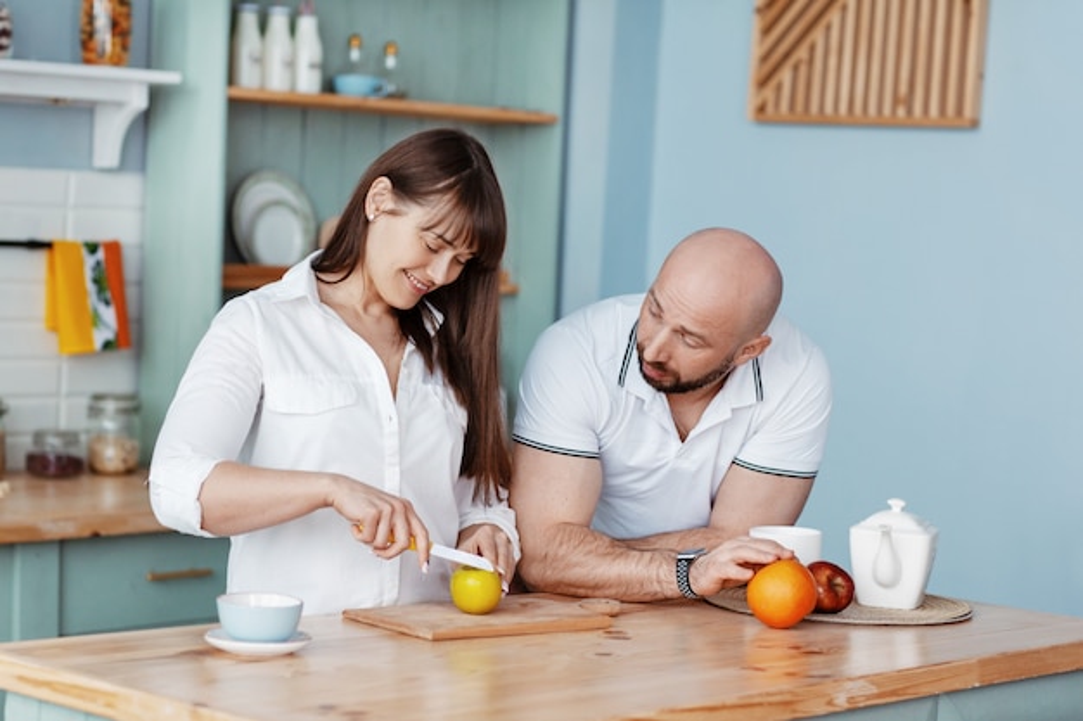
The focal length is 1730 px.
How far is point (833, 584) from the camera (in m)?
2.63
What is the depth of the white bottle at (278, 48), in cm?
429.3
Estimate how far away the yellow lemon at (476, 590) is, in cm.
241.0
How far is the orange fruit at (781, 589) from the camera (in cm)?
250.0
